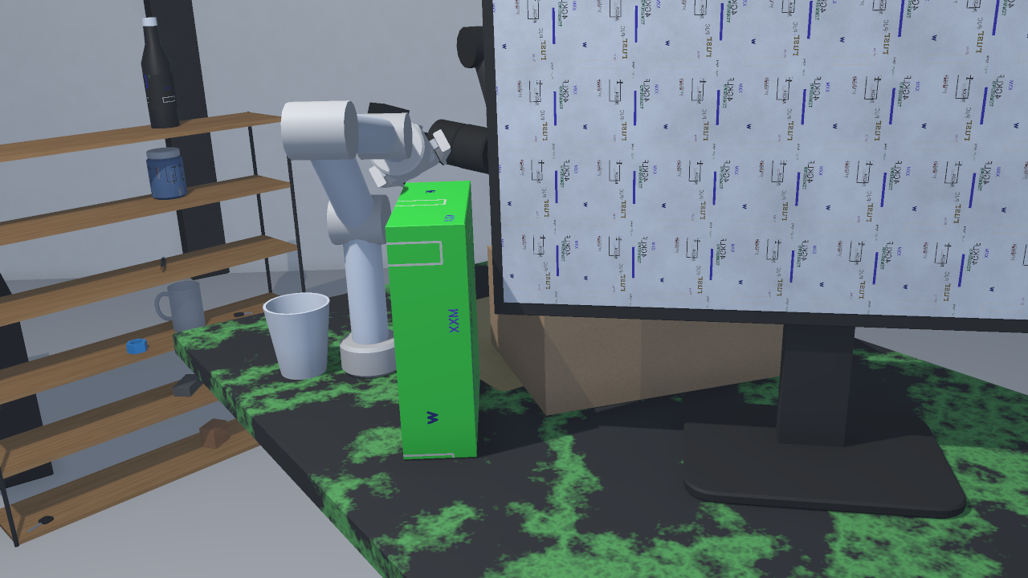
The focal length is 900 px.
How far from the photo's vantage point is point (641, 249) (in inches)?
29.61

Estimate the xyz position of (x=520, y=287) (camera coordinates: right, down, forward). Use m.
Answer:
(0.006, -0.001, 0.783)

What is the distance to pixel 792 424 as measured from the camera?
78.9 cm

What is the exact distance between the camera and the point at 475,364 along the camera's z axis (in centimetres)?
86.6

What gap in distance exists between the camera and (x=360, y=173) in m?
0.878

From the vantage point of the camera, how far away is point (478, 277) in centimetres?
130.8

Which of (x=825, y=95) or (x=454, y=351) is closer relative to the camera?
(x=825, y=95)

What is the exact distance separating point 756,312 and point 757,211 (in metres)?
0.087

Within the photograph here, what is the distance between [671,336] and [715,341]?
0.051 metres

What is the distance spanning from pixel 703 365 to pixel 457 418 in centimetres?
27.6

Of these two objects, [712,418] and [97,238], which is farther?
[97,238]

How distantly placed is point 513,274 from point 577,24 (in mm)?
216

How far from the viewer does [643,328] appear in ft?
2.903

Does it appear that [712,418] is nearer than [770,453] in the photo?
No

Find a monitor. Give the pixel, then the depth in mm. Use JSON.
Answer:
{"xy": [769, 205], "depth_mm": 721}

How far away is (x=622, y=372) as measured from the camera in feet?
2.930

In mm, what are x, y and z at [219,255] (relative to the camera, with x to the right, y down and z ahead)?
(-693, -78, 2113)

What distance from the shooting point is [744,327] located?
3.018ft
